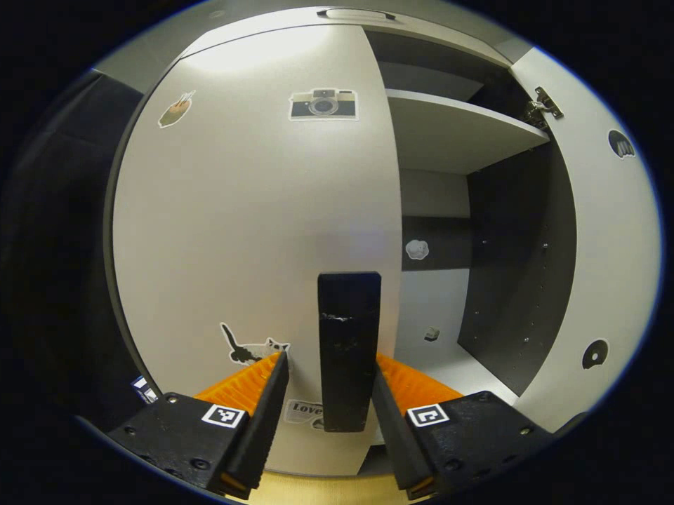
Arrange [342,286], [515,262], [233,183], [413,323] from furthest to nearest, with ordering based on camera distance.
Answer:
[413,323]
[515,262]
[233,183]
[342,286]

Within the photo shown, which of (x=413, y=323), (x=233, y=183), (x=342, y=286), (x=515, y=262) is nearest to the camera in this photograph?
(x=342, y=286)

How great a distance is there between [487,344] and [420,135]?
0.422 meters

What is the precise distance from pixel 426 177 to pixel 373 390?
1.480 feet

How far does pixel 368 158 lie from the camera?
13.0 centimetres

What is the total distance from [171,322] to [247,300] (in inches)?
3.31

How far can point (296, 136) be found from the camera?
0.130 metres

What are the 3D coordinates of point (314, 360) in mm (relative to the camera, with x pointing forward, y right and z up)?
(142, -15, -88)

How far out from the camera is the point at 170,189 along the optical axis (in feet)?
0.438

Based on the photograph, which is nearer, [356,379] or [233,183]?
[356,379]

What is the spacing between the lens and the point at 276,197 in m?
0.133

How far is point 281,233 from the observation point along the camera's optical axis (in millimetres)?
134

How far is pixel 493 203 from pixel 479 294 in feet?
0.669

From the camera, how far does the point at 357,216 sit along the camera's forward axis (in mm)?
132

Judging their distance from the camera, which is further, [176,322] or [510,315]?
[510,315]

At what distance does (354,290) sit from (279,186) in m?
0.086

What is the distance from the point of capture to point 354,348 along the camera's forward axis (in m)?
0.105

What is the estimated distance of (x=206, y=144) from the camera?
13.1 cm

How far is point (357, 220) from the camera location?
0.132 meters

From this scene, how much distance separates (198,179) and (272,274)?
0.319ft

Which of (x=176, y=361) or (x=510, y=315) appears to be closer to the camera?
(x=176, y=361)

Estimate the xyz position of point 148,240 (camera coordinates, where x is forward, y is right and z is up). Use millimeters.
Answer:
(136, -154, 12)

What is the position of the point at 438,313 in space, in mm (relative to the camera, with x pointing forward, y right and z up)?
(443, 225, -152)
